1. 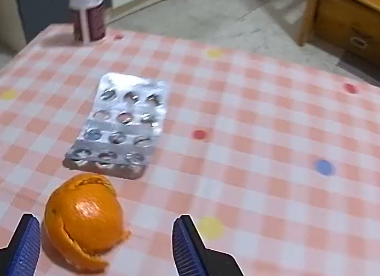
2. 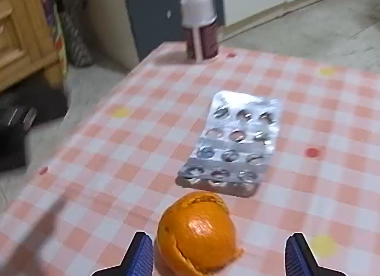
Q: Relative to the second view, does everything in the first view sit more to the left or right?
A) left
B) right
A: A
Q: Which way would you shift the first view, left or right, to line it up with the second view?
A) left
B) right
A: B
